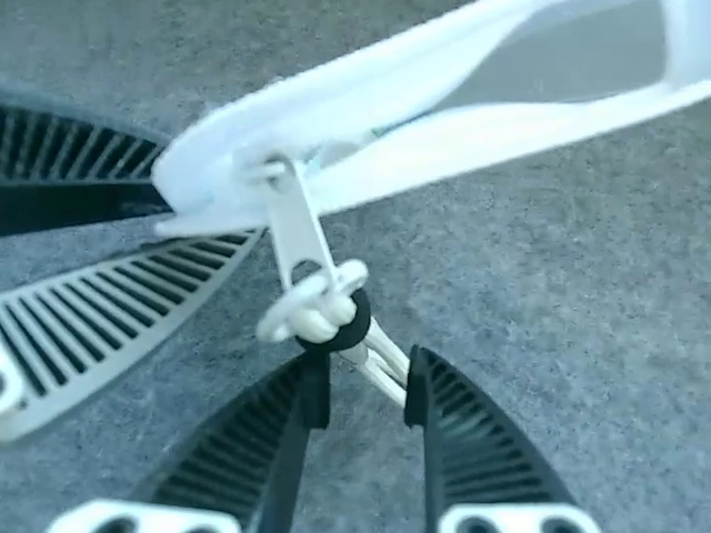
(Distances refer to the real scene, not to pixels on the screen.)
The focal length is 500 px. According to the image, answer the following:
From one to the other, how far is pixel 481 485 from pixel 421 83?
0.078m

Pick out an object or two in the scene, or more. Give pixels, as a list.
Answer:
- pull cord [380,364]

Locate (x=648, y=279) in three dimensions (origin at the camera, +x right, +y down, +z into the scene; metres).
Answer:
(0.138, 0.006, 0.250)

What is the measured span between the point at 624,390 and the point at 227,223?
0.624 ft

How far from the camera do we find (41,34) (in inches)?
13.73

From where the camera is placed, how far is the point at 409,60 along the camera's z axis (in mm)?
99

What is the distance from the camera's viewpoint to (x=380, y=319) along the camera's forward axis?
239 millimetres

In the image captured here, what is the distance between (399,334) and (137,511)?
171 millimetres

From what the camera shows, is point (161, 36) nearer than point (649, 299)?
No

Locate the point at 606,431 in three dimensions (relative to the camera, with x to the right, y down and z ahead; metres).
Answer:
(0.100, 0.070, 0.213)

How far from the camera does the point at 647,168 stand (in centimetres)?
28.6

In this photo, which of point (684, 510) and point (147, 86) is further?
point (147, 86)

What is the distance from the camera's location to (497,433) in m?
0.099

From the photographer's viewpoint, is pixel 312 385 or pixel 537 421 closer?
pixel 312 385

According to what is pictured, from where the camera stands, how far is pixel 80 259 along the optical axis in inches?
10.09

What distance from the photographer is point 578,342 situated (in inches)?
9.17

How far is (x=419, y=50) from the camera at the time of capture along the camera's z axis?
0.098 metres

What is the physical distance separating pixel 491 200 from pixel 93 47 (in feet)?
0.937
